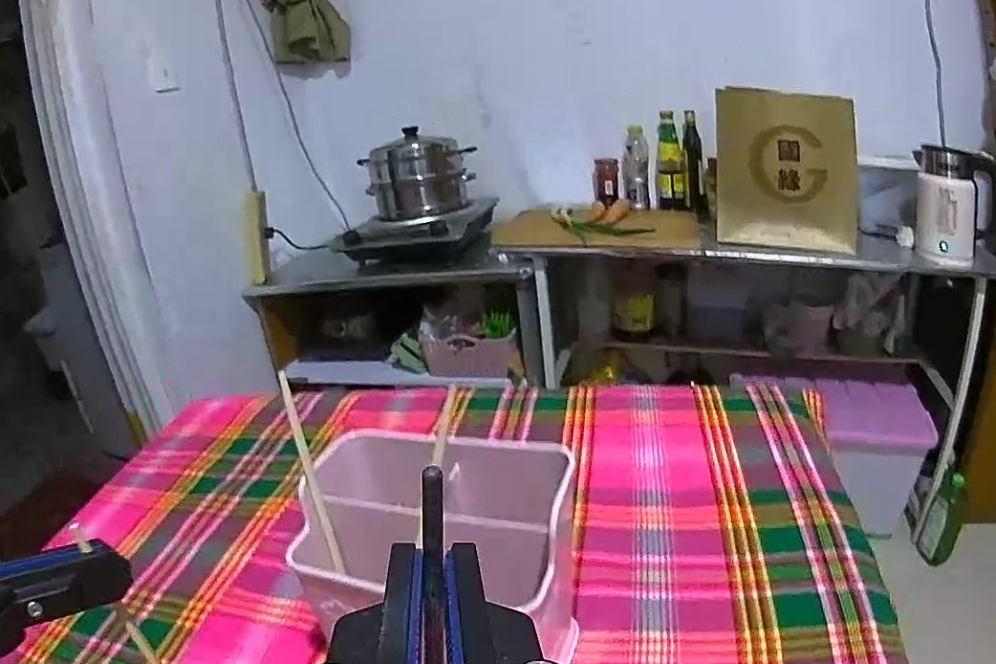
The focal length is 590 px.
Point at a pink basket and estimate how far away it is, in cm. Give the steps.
Pixel: (448, 357)
Endpoints: (421, 351), (517, 357)
Size in pixels = sqrt((517 - 421)^2 + (357 - 351)^2) = 96 px
Physical size: about 22.5 cm
Distance = focal length * physical size / size in pixels = 590 * 22.5 / 96 = 138.3 cm
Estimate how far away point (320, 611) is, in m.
0.329
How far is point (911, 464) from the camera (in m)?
1.014
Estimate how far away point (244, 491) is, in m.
0.590
